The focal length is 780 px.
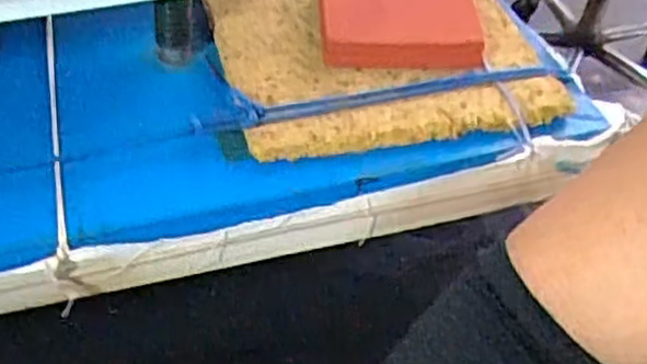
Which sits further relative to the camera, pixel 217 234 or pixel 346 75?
pixel 346 75

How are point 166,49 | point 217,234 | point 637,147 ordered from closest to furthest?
point 637,147
point 217,234
point 166,49

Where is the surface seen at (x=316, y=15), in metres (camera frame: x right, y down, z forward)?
(-0.005, -0.109, 0.519)

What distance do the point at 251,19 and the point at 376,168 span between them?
0.142m

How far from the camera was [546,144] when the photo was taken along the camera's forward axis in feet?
1.508

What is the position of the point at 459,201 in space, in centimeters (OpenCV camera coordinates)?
(7.8, 1.1, 47.1)

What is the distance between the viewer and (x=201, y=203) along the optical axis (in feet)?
1.344

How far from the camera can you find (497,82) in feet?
1.556

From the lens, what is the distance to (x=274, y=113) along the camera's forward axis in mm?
440

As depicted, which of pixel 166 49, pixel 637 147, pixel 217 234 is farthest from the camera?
pixel 166 49

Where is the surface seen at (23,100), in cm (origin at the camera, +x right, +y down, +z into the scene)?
(-16.9, -4.6, 42.4)

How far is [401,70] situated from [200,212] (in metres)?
0.153

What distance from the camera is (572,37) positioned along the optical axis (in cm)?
211.2

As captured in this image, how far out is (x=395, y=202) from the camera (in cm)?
45.0

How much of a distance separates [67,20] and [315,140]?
6.08 inches

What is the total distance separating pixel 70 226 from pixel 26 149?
0.058 m

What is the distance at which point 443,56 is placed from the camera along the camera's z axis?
0.476m

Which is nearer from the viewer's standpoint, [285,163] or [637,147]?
[637,147]

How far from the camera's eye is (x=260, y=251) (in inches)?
17.36

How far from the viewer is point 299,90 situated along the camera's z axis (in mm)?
458

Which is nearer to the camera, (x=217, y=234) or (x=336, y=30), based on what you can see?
(x=217, y=234)

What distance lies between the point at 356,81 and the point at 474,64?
70 millimetres

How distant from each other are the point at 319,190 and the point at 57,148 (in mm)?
143
